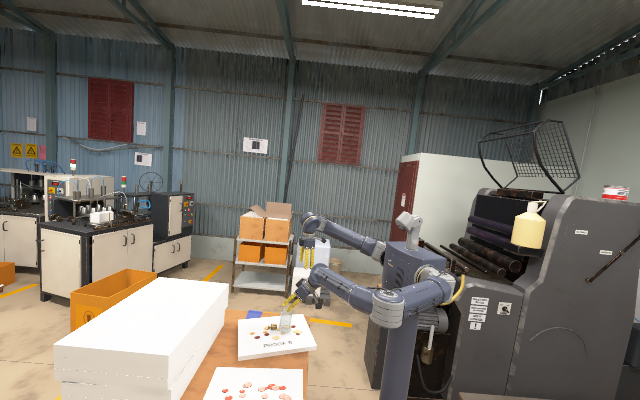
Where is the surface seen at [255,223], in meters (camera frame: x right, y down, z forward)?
(-0.856, 0.312, 3.287)

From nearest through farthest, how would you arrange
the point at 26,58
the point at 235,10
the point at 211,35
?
1. the point at 235,10
2. the point at 211,35
3. the point at 26,58

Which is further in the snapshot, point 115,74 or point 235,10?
point 115,74

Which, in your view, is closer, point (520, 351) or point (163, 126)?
point (520, 351)

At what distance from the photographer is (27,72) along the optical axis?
4.170m

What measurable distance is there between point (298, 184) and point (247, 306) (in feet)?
7.023

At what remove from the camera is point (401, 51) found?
3.696 meters

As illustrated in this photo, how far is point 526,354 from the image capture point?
1.867 m

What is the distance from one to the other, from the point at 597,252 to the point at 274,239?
3.026 m

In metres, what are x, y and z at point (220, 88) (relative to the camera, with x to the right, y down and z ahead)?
(-1.690, -1.893, 4.207)

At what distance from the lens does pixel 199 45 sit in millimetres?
4107

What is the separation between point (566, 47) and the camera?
3403mm

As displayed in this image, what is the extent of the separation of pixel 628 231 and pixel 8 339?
5.093 metres

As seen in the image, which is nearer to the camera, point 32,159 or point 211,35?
point 211,35

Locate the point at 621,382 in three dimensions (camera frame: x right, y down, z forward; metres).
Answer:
(2.340, 1.417, 1.923)

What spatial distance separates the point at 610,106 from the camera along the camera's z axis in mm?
3228

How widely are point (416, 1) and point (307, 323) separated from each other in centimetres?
266.5

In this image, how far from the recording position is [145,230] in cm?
318.8

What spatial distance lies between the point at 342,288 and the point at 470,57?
4.321 metres

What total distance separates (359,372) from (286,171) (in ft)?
10.242

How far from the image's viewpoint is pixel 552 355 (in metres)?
1.870

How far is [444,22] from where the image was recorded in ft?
10.441

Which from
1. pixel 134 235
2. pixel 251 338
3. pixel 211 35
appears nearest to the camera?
pixel 251 338
